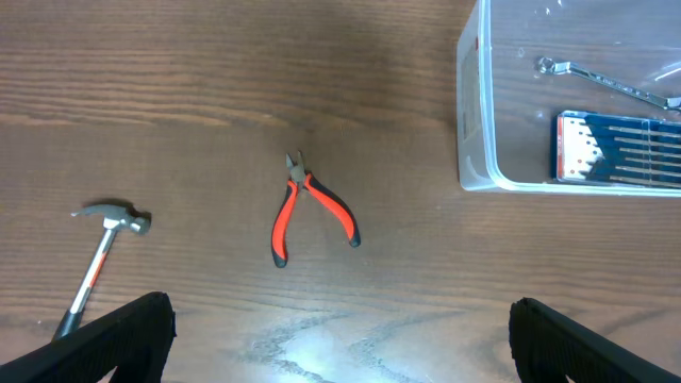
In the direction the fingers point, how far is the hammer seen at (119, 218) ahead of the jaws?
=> 20.4 centimeters more.
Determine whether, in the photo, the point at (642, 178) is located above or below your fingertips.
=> The point at (642, 178) appears above the fingertips in the photo.
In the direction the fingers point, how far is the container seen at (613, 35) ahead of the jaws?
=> 33.2 centimeters more.
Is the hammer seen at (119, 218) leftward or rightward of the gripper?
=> For the hammer seen at (119, 218), it's left.
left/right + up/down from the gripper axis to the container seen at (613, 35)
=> Move the gripper 29.0 centimeters to the right and 6.1 centimeters up.
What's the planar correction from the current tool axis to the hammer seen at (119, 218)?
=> The sideways and vertical offset from the gripper's axis to the hammer seen at (119, 218) is 20.7 centimeters to the left and 9.1 centimeters down.
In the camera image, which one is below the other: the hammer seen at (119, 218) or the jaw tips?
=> The jaw tips appear below the hammer seen at (119, 218) in the camera image.
